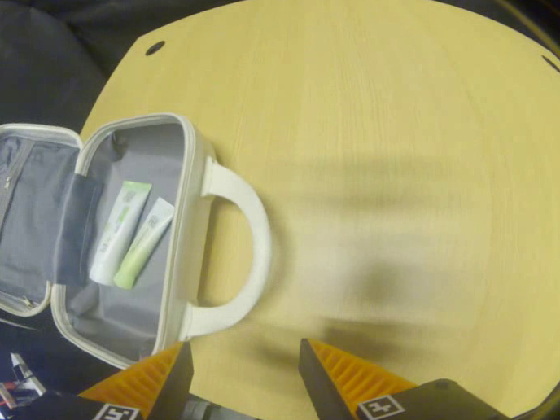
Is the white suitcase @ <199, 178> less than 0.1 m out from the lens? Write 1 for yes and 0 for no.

0

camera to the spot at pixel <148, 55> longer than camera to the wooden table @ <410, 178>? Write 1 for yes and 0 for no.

1

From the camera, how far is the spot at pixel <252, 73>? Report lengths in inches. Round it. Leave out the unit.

12

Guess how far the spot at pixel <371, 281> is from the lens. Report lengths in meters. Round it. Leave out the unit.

0.20

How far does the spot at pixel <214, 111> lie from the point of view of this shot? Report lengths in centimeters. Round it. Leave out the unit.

30

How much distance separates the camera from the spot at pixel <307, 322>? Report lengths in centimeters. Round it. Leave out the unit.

20

